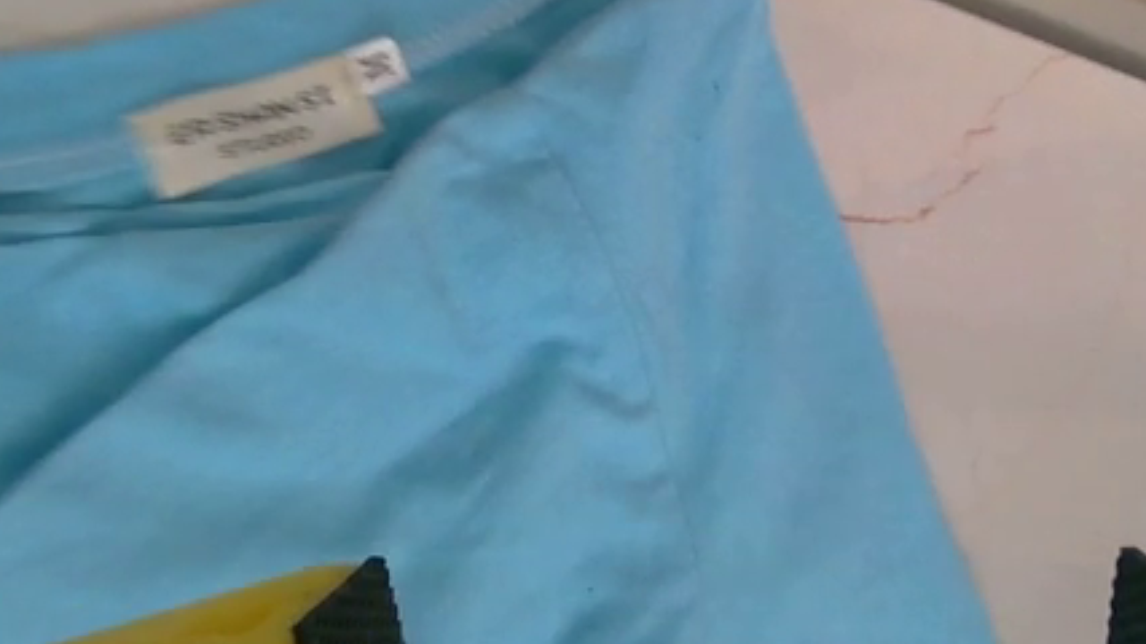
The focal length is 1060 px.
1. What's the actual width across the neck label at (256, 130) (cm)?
1.7
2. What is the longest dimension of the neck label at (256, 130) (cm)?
4.1
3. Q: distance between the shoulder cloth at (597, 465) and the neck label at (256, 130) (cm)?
9.7
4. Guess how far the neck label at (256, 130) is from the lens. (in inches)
7.8
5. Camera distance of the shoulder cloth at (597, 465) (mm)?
227
